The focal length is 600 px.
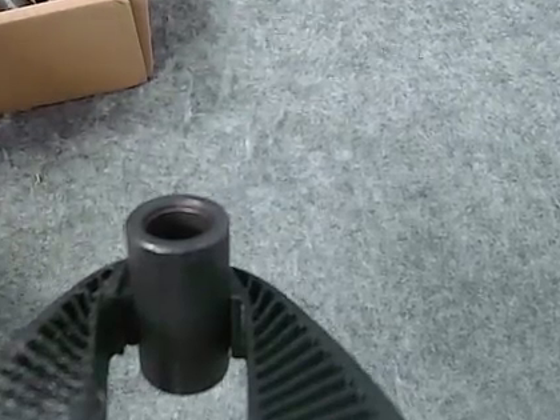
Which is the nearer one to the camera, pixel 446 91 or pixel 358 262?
pixel 358 262

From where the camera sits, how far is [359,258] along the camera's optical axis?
266 mm

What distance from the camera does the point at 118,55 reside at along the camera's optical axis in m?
0.269

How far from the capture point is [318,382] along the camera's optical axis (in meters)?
0.098

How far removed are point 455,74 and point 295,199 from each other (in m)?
0.101

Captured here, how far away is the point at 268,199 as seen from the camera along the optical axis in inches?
10.83

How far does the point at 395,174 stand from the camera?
0.921 ft

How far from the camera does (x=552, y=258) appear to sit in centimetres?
26.9

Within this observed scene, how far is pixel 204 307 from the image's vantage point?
11.6 centimetres

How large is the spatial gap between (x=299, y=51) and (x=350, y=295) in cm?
12.5

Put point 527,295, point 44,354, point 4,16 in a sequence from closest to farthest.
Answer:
point 44,354 → point 4,16 → point 527,295

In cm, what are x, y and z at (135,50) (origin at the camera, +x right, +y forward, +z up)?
(-6.6, 26.9, 7.3)

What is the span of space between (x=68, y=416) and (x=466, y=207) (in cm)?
22.3

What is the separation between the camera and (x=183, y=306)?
0.374 feet

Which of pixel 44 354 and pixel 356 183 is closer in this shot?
pixel 44 354

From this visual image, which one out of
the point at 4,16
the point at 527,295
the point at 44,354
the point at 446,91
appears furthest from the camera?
the point at 446,91

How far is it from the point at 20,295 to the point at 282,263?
0.116m

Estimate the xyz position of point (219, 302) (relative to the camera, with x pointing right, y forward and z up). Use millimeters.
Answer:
(-12, 119, -18)

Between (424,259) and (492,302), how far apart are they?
0.101ft

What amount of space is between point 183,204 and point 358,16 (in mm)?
222

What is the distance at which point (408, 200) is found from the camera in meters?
0.276

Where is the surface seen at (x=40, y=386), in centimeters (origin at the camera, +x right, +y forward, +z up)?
(-3.6, 9.0, -2.7)
